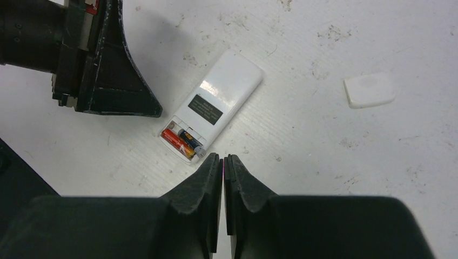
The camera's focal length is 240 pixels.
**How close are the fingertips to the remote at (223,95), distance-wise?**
The remote at (223,95) is 12.0 centimetres away.

